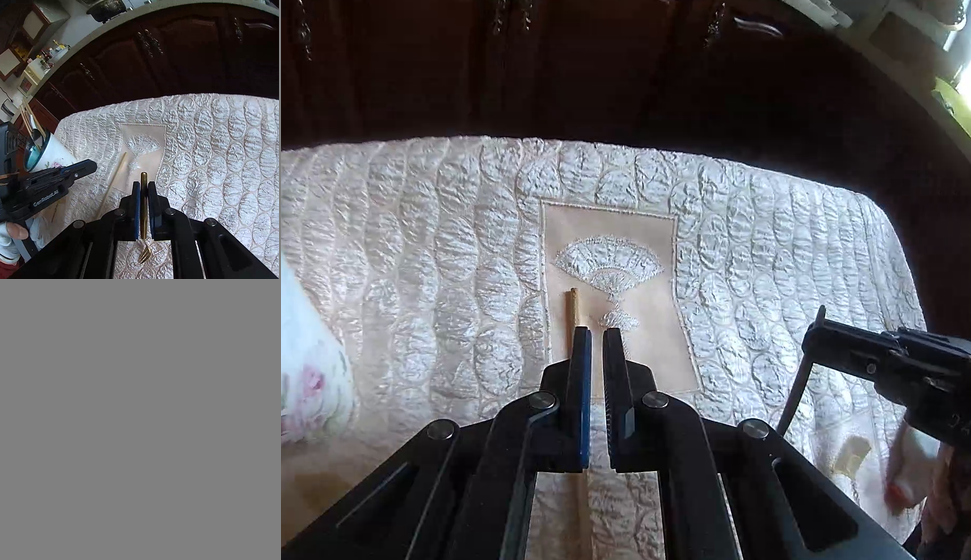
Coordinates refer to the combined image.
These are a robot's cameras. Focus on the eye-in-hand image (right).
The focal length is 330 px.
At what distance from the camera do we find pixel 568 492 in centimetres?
15.4

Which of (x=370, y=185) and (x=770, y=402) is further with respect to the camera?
(x=770, y=402)

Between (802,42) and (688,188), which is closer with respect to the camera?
(688,188)

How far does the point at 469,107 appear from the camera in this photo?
0.550m

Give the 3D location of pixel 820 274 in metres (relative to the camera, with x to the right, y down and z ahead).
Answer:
(0.204, -0.002, 0.297)

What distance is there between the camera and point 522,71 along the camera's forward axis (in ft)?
1.721

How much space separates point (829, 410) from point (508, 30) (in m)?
0.718

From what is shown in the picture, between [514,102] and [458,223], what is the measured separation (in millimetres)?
526

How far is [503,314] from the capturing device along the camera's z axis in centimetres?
19.6

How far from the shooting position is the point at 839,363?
128 mm

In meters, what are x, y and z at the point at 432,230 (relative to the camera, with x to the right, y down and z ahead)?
(-0.129, -0.032, 0.188)

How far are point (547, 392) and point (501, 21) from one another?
626 millimetres

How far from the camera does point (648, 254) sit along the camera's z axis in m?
0.241

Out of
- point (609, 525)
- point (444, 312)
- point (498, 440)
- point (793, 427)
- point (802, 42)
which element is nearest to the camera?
point (498, 440)

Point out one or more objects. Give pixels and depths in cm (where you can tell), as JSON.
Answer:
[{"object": "white floral cup", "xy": [293, 365]}, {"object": "fork", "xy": [794, 392]}, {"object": "quilted cream cloth", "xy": [756, 233], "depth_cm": 27.2}, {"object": "wooden chopstick", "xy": [571, 310], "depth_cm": 21.1}]

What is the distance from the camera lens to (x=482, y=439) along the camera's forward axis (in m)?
0.065

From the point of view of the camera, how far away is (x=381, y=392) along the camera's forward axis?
5.77 inches

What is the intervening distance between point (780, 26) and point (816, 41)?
0.479 ft
